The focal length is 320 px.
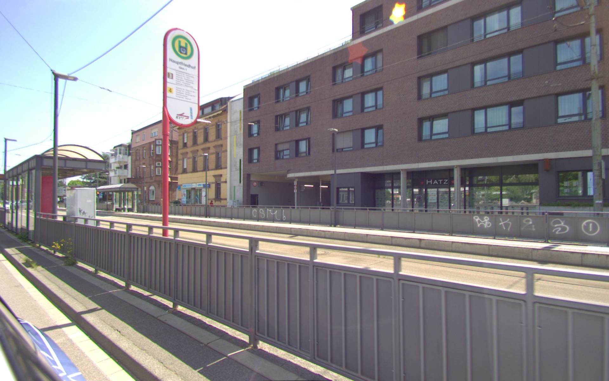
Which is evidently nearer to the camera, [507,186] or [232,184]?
[507,186]

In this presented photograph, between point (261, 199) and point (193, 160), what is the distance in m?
14.0

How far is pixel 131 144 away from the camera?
2442 inches

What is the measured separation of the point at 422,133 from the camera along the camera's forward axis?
22796mm

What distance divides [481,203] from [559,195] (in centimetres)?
469

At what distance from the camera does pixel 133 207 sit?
34.4 meters

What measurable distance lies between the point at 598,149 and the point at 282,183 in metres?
30.0

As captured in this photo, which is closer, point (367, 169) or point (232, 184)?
point (367, 169)

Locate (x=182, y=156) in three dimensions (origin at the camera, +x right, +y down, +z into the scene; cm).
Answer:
(-1735, -483, 4696)

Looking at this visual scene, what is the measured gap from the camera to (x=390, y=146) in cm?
2393

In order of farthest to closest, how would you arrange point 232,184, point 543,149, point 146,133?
1. point 146,133
2. point 232,184
3. point 543,149

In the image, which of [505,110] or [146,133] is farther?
[146,133]

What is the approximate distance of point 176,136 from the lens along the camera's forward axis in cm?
5442

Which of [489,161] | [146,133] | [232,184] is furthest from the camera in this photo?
[146,133]

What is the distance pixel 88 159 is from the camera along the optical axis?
37.0 feet

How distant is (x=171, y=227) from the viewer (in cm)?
1949

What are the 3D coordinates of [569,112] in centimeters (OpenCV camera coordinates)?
(1466, -404, 1719)

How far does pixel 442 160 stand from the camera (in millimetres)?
21335

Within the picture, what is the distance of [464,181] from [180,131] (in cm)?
4009

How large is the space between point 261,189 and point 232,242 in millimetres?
26143

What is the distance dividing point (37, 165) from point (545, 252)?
14130mm

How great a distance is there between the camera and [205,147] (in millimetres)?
43007

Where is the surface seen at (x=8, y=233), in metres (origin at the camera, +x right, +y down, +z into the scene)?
(-11.85, 1.74, 12.86)
